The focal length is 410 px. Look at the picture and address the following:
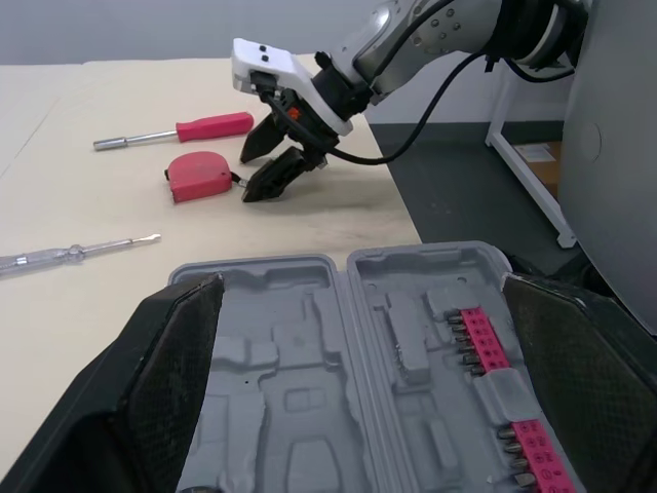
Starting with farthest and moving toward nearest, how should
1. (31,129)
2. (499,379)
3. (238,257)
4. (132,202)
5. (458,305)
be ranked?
1. (31,129)
2. (132,202)
3. (238,257)
4. (458,305)
5. (499,379)

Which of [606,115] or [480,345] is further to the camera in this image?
[480,345]

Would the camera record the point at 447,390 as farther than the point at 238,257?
No

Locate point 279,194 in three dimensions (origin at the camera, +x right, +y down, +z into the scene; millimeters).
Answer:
(-49, -50, 387)

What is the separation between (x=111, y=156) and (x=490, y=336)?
1.356 ft

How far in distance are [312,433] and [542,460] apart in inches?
4.77

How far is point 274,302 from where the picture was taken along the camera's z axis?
28.8 centimetres

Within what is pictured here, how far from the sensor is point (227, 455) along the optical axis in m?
0.21

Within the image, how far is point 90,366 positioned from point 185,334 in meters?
0.02

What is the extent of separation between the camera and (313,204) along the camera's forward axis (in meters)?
0.38

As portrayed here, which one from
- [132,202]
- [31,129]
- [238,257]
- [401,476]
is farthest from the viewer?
[31,129]

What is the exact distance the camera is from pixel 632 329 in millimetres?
67

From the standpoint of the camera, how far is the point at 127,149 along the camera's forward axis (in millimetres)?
446

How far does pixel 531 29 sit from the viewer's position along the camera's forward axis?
0.29 metres

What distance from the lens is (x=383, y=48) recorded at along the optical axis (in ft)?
1.00

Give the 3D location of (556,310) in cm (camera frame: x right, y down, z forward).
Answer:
(4.5, 1.3, 7.9)

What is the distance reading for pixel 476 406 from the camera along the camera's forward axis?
0.24 meters

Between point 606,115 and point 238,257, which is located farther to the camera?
point 238,257

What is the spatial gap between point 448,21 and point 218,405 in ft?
0.97

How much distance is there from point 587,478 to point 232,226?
0.32 m

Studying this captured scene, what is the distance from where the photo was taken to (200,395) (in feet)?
0.27

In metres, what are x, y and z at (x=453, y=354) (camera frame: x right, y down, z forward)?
(0.079, 0.069, 0.261)

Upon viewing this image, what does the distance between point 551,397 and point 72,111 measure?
0.60 m
